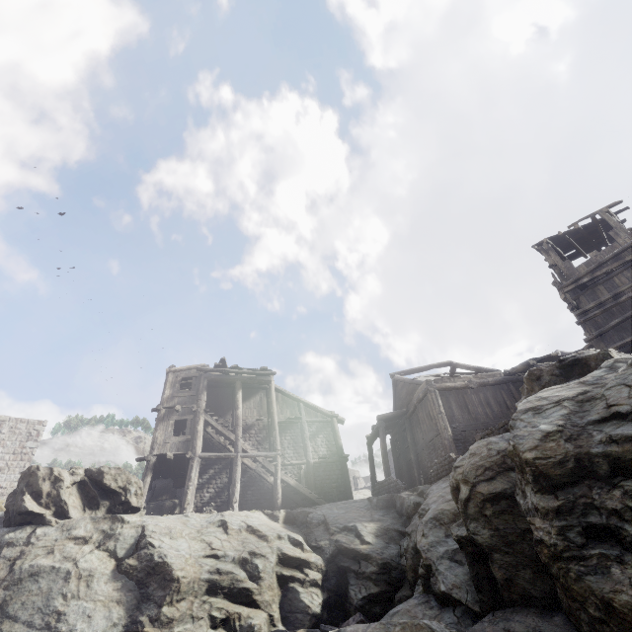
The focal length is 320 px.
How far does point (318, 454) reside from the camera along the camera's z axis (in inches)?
867

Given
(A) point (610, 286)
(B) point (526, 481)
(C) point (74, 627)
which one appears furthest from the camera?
(A) point (610, 286)

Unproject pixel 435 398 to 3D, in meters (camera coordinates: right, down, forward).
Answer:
(6.92, 4.75, 18.22)

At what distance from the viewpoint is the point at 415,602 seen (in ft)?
27.7

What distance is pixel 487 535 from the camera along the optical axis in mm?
6445

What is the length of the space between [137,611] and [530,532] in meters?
10.9

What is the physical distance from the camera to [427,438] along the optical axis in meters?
19.2

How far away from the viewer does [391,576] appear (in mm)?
11906

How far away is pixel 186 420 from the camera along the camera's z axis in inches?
755

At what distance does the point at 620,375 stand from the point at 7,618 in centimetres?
1577

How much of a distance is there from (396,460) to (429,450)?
680 centimetres

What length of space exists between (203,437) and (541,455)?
20.1 metres

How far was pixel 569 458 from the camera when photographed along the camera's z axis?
14.5 ft

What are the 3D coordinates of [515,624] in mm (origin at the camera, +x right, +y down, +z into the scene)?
(3458, 5337, 5465)

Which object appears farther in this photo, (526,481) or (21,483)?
(21,483)

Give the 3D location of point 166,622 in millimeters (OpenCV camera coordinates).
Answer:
(-4279, 8771, 9039)

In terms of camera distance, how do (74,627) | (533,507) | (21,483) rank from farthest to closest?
(21,483) > (74,627) > (533,507)

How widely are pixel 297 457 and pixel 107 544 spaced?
1246cm

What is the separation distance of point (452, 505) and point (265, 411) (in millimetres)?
15328

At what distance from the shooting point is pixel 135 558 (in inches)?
401

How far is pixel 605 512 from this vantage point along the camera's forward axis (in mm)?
3896

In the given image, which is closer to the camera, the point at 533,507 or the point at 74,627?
the point at 533,507

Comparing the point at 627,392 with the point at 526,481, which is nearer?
the point at 627,392
